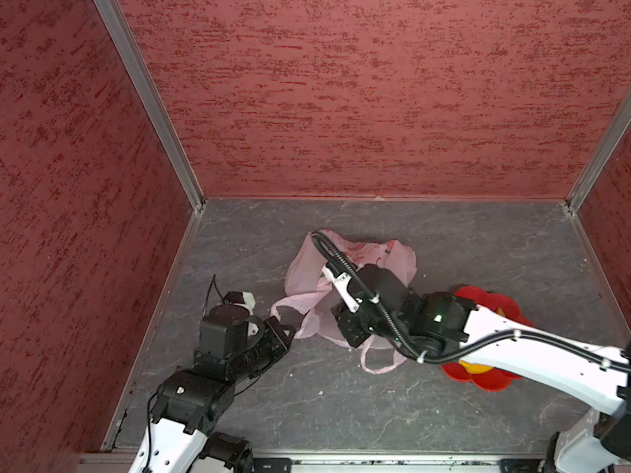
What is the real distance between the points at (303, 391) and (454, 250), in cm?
55.3
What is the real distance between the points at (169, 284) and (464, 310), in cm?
89.4
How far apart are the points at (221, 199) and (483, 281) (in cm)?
83.5
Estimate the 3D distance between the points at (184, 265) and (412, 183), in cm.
70.9
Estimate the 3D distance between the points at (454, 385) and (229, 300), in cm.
52.0
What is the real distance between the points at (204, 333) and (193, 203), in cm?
81.0
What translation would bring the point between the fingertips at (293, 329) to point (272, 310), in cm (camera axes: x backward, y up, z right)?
3.0, 4.2, -3.4
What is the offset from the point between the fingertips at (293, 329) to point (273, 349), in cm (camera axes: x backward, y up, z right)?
10.2, -1.0, -1.4
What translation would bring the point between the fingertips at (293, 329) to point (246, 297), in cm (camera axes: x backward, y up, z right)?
5.3, 7.0, -7.5
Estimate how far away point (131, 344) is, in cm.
93.7
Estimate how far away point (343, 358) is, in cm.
91.6
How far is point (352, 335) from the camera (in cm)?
64.3
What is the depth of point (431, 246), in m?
1.13
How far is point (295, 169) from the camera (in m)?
1.18
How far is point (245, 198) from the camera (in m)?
1.25
